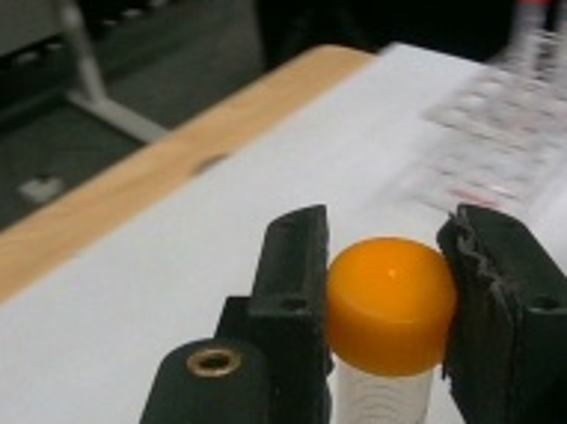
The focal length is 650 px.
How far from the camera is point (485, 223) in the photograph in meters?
0.095

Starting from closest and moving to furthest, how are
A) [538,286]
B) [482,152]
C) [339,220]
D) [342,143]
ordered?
[538,286] → [339,220] → [482,152] → [342,143]

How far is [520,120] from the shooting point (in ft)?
1.338

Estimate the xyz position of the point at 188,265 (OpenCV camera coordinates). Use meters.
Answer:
(-0.063, 0.036, 0.438)

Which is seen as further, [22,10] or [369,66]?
[22,10]

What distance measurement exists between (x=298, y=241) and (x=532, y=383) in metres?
0.038

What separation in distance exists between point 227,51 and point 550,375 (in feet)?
7.168

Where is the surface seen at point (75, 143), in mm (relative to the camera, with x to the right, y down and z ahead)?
(-559, -183, 1803)

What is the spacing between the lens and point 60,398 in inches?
14.26

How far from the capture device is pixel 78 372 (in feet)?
1.229

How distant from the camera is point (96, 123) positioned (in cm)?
188.0

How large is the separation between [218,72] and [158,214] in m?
1.627

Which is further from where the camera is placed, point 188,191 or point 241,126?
point 241,126

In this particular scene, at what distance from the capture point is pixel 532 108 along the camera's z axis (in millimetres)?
420

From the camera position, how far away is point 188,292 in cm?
41.7

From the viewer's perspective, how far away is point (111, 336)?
1.292 feet

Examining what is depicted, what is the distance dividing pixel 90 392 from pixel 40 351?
5.1cm
